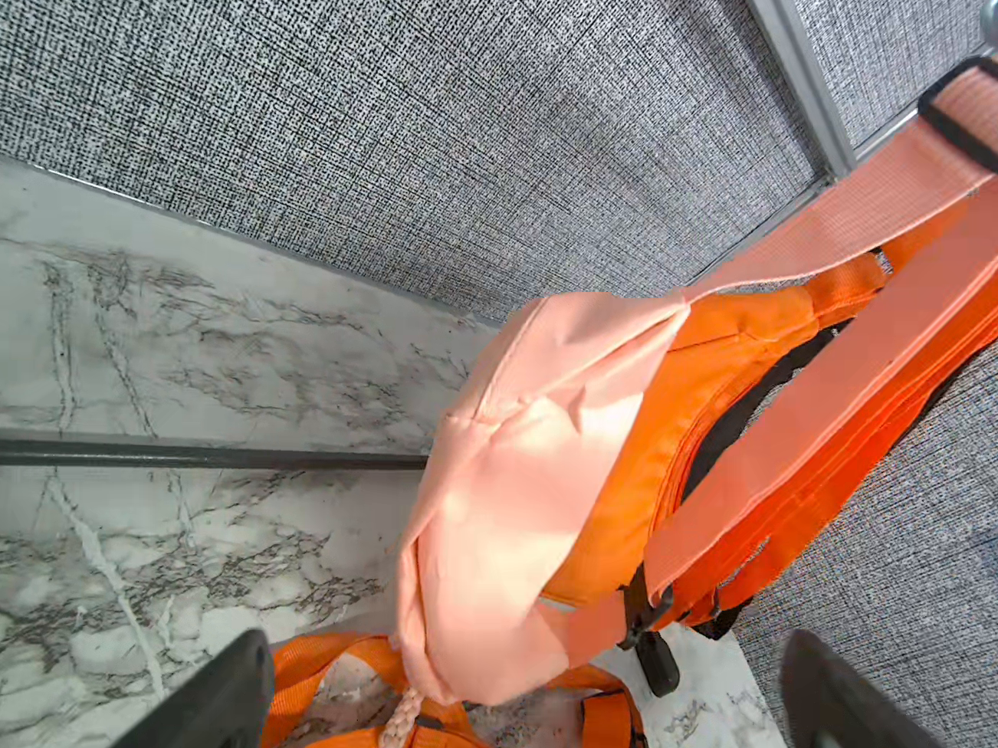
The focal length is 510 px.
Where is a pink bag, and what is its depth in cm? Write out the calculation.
Location: (529, 437)
Opposite edges: (402, 653), (986, 60)
Apparent span = sqrt((986 - 402)^2 + (653 - 60)^2) = 832 px
Physical span ≈ 36.1 cm
Distance from the camera = focal length * physical span / apparent span = 510 * 36.1 / 832 = 22.1 cm
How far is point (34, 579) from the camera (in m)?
0.26
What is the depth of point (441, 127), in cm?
51.2
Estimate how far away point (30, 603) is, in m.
0.25
